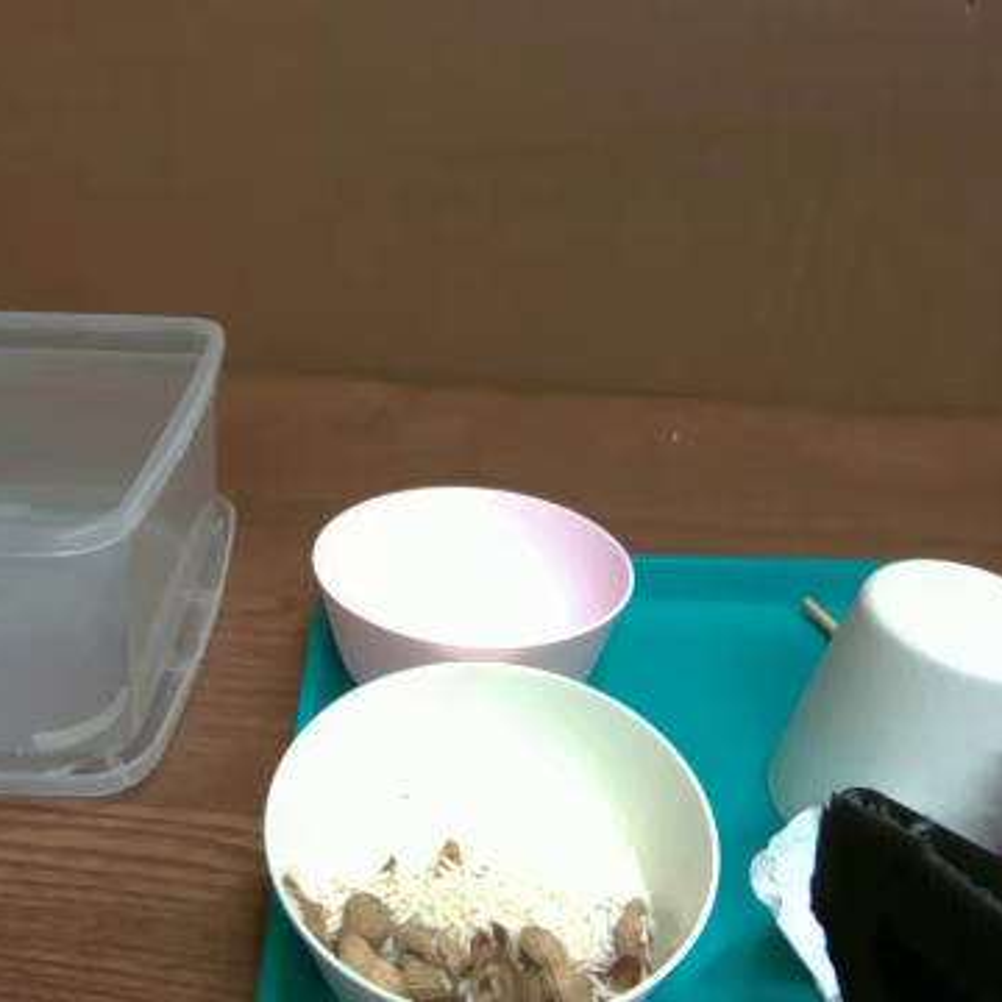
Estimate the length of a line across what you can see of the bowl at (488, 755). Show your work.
Actual span ≈ 12.1 cm
Edge pixels: (265, 833), (713, 829)
Apparent span = √((713 - 265)² + (833 - 829)²) = 448 px
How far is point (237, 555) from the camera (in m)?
0.437
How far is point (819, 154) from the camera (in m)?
0.526
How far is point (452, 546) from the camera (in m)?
0.389
